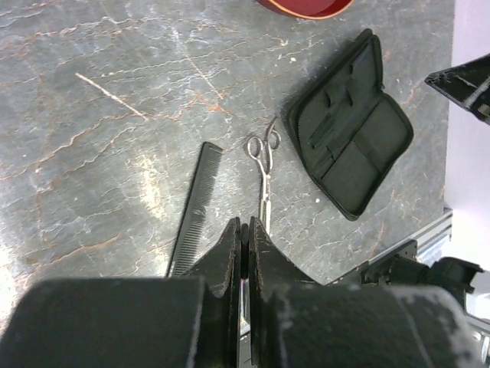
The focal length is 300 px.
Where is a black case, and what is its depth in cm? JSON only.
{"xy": [349, 130], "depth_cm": 46.9}
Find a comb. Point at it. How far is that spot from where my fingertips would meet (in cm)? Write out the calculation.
Where the fingertips would meet: at (246, 222), depth ≈ 14.9 cm
Comb: at (184, 253), depth ≈ 33.3 cm
Ahead = object depth - fingertip depth = 33.3 - 14.9 = 18.4 cm
Right of the fingertips ≈ -7.0 cm
Down from the fingertips ≈ 5.7 cm
Straight-line distance = √(ahead² + right² + down²) = √(18.4² + (-7.0)² + 5.7²) = 20.5 cm
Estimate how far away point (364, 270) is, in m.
0.560
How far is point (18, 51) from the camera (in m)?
0.227
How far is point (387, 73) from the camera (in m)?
0.524
